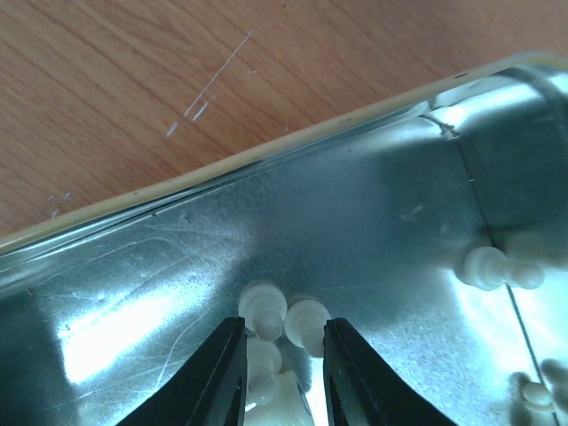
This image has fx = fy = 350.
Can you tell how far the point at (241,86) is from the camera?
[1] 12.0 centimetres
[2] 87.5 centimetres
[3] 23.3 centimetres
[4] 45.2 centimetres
[1] 12.0 centimetres
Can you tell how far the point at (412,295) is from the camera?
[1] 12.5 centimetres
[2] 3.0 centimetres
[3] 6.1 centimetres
[1] 12.5 centimetres
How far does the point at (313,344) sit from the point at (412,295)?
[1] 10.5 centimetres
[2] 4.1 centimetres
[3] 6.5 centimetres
[2] 4.1 centimetres
